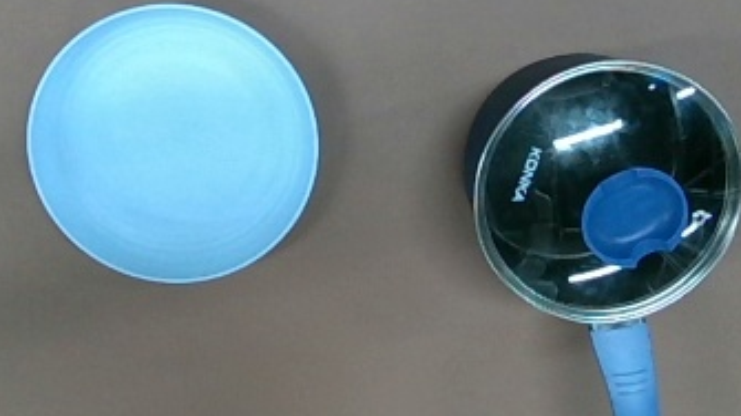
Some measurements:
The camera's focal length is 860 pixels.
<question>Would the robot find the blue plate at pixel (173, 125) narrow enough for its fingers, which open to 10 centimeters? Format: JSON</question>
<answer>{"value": false}</answer>
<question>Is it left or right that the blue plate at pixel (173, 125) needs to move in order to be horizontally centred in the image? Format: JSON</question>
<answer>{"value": "right"}</answer>
